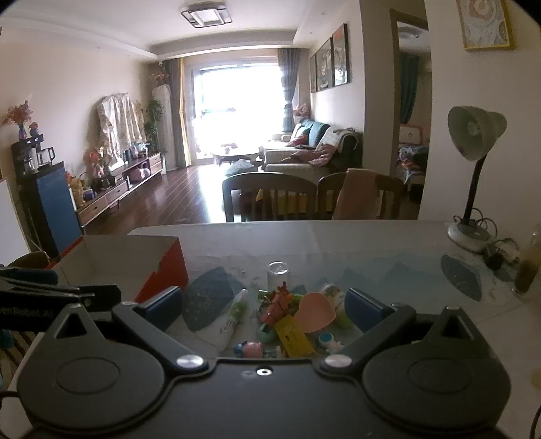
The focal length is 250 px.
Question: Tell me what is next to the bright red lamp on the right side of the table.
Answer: The lamp is greyish-white, not red; cables are beside it.

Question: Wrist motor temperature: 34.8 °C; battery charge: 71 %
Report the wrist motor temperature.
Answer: 34.8 °C

Question: In this photo, does the spot at (314, 312) lie less than 20 cm from the point the shot was taken from? True or false?
Answer: False

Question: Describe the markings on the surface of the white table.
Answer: The white tabletop has several dark grey, rounded patches on it.

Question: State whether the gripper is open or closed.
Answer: Open

